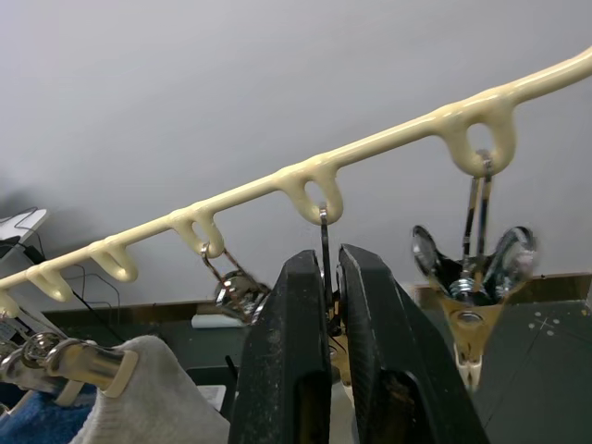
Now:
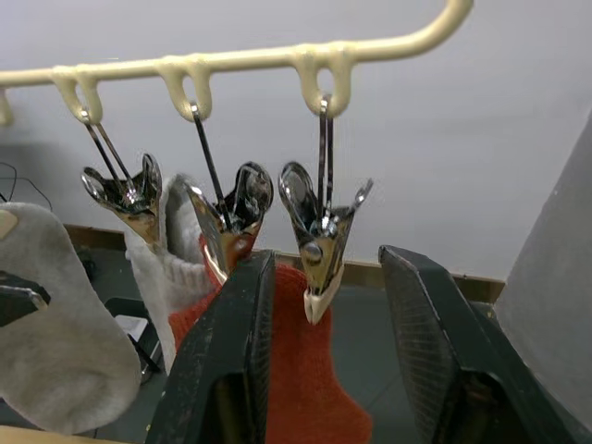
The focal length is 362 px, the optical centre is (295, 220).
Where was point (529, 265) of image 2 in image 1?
out of view
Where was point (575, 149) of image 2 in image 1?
out of view
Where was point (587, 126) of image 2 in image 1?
out of view
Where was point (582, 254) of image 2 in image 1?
out of view
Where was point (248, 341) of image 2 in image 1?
on the gripper
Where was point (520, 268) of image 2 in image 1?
out of view
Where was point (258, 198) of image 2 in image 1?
moved
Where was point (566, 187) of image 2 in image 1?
out of view
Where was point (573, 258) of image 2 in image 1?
out of view
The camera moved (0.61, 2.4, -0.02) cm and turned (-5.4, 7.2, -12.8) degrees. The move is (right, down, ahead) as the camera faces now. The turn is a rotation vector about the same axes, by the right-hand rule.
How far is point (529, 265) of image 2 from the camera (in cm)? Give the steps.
Same point in image 1: out of view, so can't triangulate
Depth ≈ 94.5 cm
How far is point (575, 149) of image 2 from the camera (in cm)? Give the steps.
Same point in image 1: out of view, so can't triangulate
Depth ≈ 76.5 cm
